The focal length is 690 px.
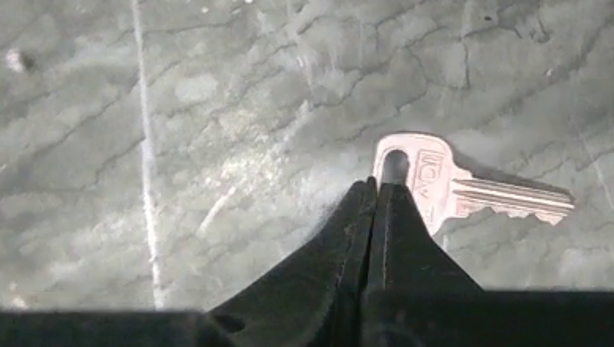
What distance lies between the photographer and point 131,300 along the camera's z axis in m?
0.20

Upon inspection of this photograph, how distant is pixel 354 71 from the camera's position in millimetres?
160

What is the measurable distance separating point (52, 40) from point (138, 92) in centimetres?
2.2

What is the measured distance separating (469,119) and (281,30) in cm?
4.9

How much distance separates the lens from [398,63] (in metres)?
0.16

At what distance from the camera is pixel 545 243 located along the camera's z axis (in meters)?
0.18

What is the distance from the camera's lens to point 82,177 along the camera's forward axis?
180 mm

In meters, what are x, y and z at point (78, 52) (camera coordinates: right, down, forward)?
(-0.052, -0.028, 0.165)

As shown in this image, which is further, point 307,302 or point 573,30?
point 573,30

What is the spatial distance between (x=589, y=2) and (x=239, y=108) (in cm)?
8.6

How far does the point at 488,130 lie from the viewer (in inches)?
6.42

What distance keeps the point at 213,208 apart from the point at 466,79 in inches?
2.82

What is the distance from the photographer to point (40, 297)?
0.20 metres

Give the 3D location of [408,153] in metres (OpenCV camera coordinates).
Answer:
(0.025, -0.005, 0.168)

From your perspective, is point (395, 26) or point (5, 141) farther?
point (5, 141)

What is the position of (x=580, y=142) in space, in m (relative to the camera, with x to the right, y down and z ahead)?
(0.068, -0.007, 0.162)

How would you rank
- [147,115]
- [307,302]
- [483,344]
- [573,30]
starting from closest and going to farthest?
[483,344] → [307,302] → [573,30] → [147,115]

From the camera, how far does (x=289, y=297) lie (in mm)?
86

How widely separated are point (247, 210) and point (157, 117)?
1.27 inches

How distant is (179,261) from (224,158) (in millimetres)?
33

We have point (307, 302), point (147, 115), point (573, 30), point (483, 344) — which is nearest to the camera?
point (483, 344)

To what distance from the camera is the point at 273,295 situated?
0.09 meters
